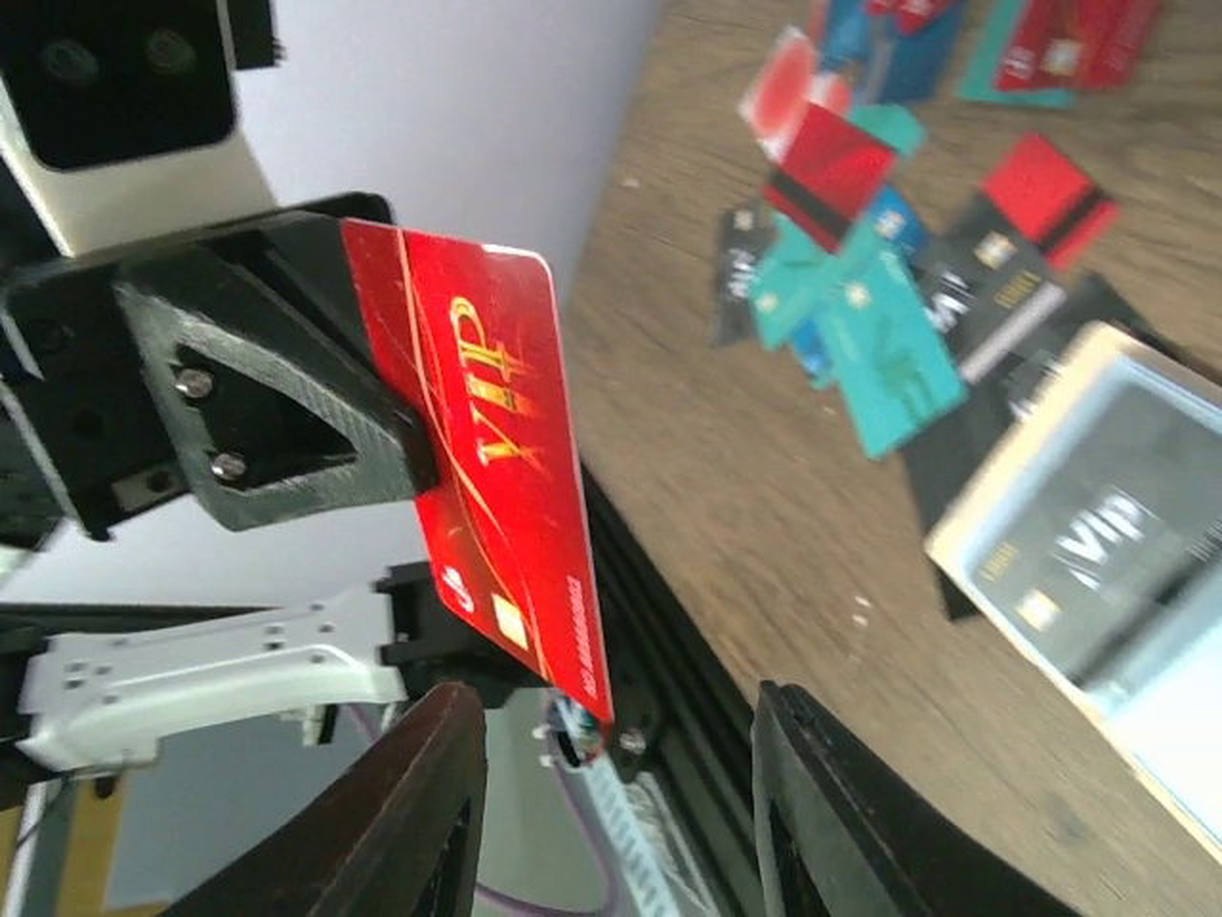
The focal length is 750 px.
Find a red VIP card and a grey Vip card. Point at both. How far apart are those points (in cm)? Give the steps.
Red VIP card: at (461, 314), depth ≈ 11.2 cm
Grey Vip card: at (1110, 516), depth ≈ 23.2 cm
Offset in the image plane ≈ 18.5 cm
Depth offset = 23.2 − 11.2 = 12.0 cm
Straight-line distance = √(offset in the image plane² + depth offset²) = √(18.5² + 12.0²) = 22.1 cm
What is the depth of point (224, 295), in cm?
15.2
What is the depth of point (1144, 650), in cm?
22.2
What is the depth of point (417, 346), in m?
0.13
